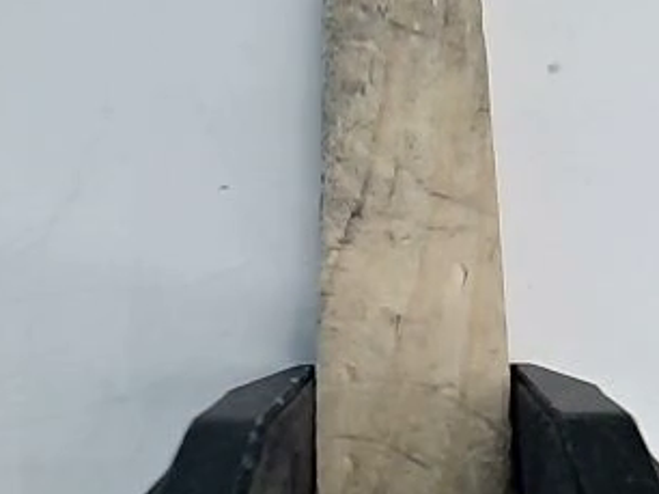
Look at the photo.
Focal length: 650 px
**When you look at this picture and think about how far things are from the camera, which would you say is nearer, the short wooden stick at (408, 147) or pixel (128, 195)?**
That's the short wooden stick at (408, 147).

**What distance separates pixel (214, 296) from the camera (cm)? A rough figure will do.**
I'd say 12 cm.

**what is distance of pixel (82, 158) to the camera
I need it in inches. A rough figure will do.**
5 in, roughly.

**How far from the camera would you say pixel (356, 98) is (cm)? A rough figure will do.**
It's about 11 cm away.

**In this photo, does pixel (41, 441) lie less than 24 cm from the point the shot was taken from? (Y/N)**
Y.

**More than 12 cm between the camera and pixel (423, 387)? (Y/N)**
N.

